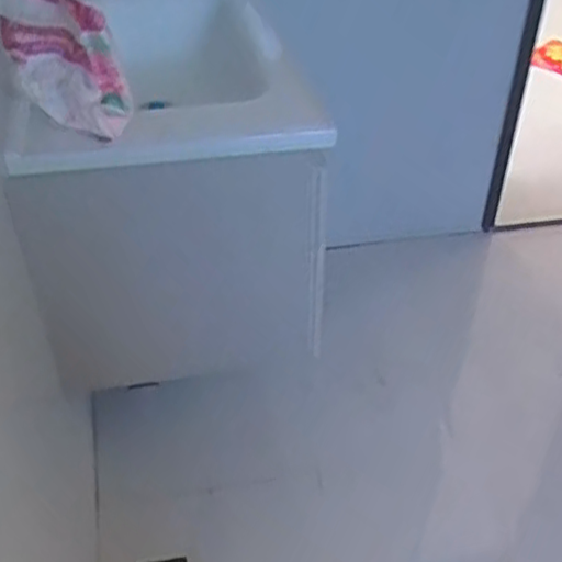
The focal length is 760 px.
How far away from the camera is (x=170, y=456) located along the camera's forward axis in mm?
1592

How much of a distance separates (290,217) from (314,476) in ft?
2.267

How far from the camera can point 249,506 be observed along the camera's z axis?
5.433 feet

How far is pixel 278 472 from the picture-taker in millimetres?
1664

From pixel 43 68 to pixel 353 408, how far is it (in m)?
1.038

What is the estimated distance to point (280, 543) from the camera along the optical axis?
1.683 meters

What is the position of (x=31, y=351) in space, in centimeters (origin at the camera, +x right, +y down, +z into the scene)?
(-45.6, 13.0, 139.8)

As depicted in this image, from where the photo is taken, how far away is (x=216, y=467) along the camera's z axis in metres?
1.622

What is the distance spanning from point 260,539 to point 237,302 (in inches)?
22.54

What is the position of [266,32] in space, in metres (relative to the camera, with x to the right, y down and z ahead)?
(-0.025, -0.428, 1.330)

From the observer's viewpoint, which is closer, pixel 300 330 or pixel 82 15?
pixel 82 15

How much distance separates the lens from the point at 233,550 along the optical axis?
1.643 meters

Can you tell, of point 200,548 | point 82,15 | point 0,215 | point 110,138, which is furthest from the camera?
point 200,548

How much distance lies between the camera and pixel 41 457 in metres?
1.442

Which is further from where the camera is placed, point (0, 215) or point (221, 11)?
point (221, 11)

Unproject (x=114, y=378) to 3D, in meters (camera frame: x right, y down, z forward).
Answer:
(-0.331, 0.194, 1.513)

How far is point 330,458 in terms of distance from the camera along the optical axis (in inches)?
67.68

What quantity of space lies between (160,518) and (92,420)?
0.842 feet

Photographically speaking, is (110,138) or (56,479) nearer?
(110,138)

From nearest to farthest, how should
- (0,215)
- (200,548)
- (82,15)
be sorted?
(82,15)
(0,215)
(200,548)

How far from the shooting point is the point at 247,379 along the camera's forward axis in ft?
5.186

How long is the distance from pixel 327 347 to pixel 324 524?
0.444 metres

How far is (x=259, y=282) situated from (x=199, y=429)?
373 millimetres
